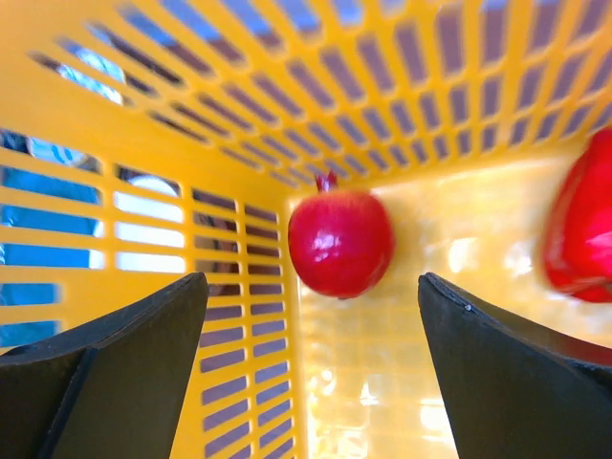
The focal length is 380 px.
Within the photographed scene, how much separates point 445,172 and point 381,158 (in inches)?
1.98

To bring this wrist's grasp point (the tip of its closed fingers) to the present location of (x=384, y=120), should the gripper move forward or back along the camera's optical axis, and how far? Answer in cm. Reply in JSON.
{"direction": "forward", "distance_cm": 5.2}

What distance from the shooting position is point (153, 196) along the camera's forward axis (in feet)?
0.660

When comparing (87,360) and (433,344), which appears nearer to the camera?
(87,360)

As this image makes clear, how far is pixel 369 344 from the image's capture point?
282 mm

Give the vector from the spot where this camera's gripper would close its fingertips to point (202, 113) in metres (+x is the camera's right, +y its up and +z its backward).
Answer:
(-0.054, 0.078, -0.035)

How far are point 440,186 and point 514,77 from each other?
103mm

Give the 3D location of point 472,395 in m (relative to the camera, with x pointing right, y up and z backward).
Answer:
(0.042, -0.042, -0.098)

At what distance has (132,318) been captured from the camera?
3.75 inches

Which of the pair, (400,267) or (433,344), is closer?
(433,344)

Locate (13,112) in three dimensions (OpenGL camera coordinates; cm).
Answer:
(-11.7, 4.8, -14.5)

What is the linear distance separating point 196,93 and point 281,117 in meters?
0.044

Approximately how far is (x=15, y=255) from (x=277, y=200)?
297mm

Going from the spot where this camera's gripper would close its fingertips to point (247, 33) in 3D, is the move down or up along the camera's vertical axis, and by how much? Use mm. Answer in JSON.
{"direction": "up", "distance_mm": 93}

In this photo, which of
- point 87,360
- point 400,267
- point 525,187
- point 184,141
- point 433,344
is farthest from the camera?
point 400,267

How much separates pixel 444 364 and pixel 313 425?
0.698 feet

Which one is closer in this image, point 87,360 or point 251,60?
point 87,360

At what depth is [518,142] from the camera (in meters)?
0.230

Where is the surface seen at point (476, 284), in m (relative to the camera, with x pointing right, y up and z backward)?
(0.110, -0.033, -0.253)

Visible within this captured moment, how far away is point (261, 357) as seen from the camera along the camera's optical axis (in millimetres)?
270

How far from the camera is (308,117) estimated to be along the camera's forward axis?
0.196m

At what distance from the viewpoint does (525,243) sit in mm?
242

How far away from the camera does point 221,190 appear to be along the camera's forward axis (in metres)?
0.244

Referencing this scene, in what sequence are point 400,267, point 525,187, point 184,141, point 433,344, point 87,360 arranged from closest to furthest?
point 87,360, point 433,344, point 184,141, point 525,187, point 400,267

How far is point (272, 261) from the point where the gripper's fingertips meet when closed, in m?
0.145

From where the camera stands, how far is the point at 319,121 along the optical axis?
200mm

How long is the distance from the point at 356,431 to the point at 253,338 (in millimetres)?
107
